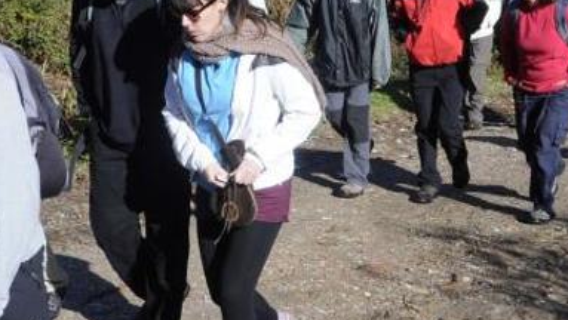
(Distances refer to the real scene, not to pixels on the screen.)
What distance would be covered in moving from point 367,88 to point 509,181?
146 centimetres

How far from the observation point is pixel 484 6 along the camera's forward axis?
8413 millimetres

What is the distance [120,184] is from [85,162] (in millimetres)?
4648

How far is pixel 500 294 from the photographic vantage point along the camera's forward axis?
6.61 meters

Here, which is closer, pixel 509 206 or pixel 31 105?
pixel 31 105

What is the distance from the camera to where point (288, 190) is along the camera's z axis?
4.52 m

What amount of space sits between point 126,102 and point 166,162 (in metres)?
0.29

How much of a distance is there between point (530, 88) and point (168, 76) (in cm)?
392

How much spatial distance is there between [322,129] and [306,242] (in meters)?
3.66

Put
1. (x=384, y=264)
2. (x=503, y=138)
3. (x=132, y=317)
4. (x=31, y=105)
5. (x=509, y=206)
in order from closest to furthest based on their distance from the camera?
(x=31, y=105) → (x=132, y=317) → (x=384, y=264) → (x=509, y=206) → (x=503, y=138)

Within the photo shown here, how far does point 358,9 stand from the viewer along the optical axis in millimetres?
8332

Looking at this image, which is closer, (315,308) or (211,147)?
(211,147)

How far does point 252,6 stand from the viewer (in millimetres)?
4533

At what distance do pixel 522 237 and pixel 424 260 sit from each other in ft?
2.80

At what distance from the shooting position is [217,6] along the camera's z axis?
14.2 feet

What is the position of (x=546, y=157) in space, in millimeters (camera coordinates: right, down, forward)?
(1666, -9, 7999)

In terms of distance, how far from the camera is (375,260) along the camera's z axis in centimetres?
716

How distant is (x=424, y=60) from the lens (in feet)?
27.5

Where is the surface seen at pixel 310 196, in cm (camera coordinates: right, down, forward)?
(19, 26, 868)

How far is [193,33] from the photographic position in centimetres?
435

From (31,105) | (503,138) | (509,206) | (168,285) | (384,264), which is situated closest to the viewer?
(31,105)

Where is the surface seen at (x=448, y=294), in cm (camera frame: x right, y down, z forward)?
(88, 72, 660)
